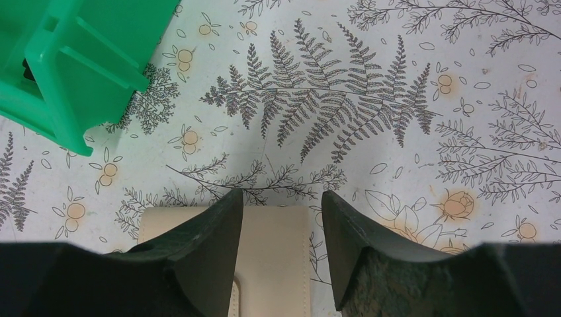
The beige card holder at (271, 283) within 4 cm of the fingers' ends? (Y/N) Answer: N
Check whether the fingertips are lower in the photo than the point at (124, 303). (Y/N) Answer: N
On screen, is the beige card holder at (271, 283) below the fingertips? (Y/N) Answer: Y
